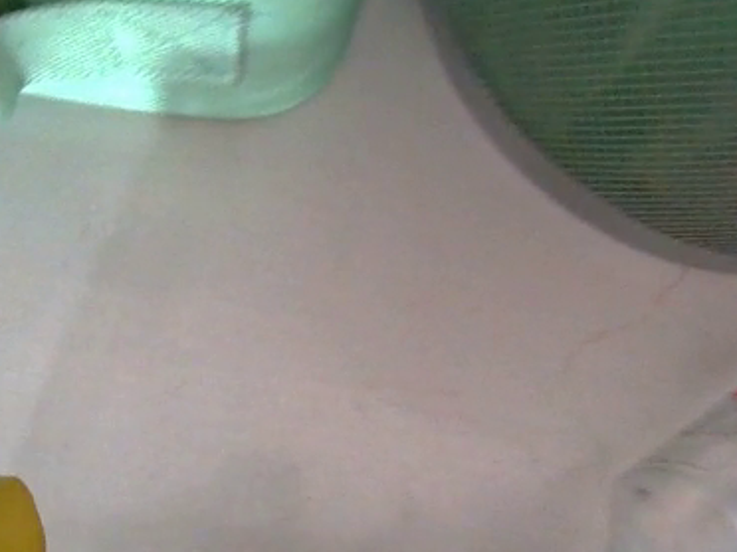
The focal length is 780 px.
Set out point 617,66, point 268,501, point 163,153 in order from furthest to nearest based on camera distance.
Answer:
point 163,153
point 268,501
point 617,66

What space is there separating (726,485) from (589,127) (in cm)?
9.3

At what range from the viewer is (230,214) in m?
0.224

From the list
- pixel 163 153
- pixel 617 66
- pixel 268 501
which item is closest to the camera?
pixel 617 66

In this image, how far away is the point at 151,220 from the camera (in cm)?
22.0

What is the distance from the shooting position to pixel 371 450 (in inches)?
8.33

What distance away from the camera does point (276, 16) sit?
18.0 centimetres

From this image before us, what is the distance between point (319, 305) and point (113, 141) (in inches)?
2.97

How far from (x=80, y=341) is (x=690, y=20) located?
167 millimetres

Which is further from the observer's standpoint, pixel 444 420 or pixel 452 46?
pixel 452 46

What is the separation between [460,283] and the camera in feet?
0.746

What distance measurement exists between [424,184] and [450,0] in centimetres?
5.5

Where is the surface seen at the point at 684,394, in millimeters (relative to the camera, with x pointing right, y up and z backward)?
(94, -35, -228)

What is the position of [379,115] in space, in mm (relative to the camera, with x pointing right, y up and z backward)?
(4, 50, -238)

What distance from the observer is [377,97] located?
240 millimetres

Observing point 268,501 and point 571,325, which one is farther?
point 571,325

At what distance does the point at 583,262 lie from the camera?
0.235 meters

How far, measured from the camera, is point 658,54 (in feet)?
0.539

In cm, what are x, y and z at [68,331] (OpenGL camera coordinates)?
(-7.8, -1.4, -20.9)

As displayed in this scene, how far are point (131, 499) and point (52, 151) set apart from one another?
0.097 m

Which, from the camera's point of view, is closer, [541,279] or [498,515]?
[498,515]

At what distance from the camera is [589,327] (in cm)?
22.9
